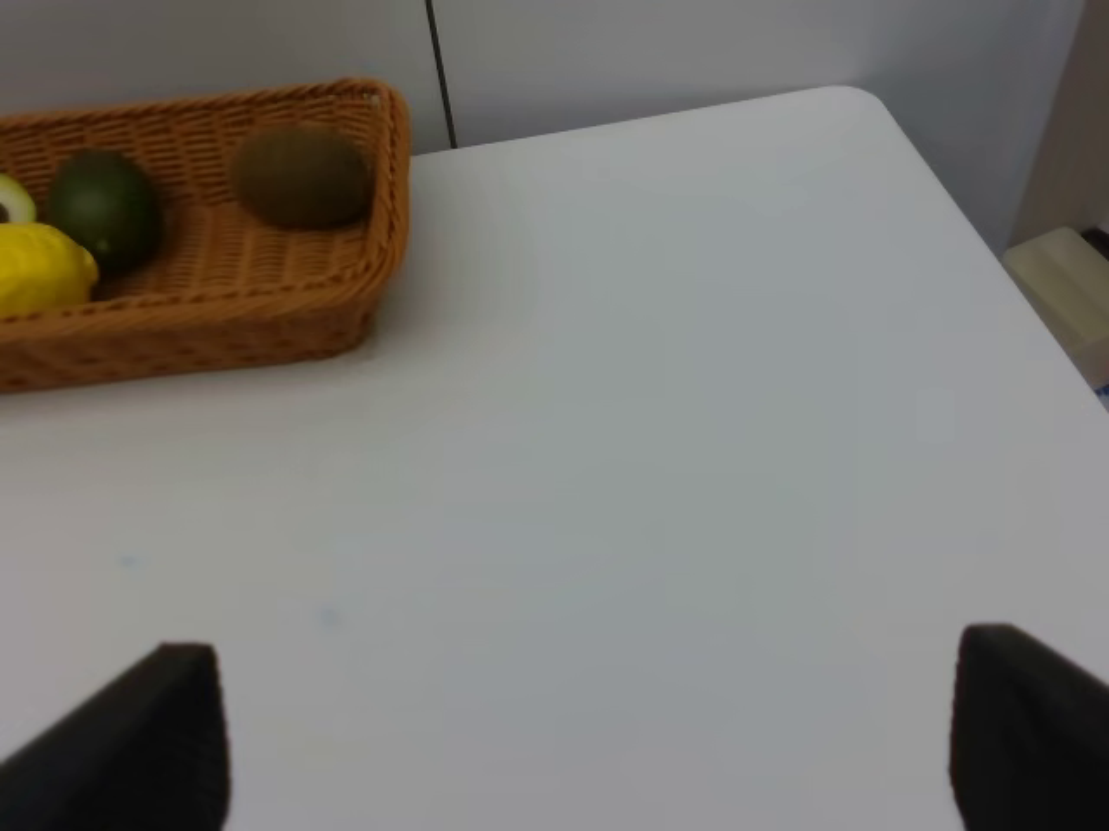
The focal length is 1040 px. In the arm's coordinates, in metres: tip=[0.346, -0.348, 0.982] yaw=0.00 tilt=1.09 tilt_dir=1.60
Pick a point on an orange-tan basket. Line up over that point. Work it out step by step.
Orange-tan basket: pixel (191, 331)
Spot straight below the gripper: below the image
Error right in the image ≈ -0.194 m
Error up in the image ≈ 0.311 m
Image right, in the arm's axes = (cos(yaw), sin(yaw)) = (cos(0.00), sin(0.00)) = (1.000, 0.000)
Image up, in the arm's axes = (-sin(yaw), cos(yaw)) = (0.000, 1.000)
Move = error right × image right + error up × image up = -0.194 × (1.000, 0.000) + 0.311 × (0.000, 1.000) = (-0.194, 0.311) m
Target = tip + move = (0.346, -0.348) + (-0.194, 0.311) = (0.152, -0.037) m
Distance to move = √((-0.194)² + 0.311²) = 0.367 m
Already lined up (within 0.02 m)? 0.367 ≥ 0.02, so no
